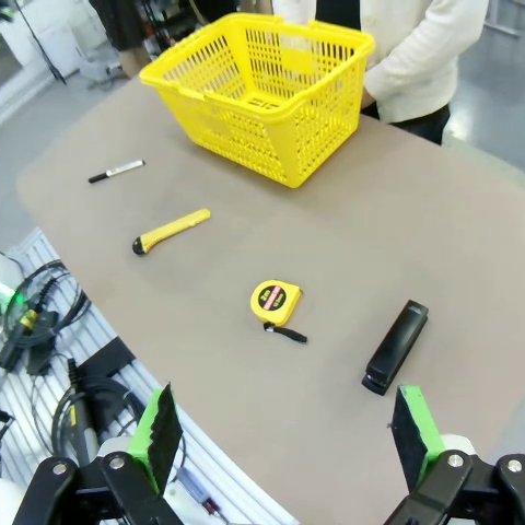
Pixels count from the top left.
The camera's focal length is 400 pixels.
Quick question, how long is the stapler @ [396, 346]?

approx. 119 millimeters

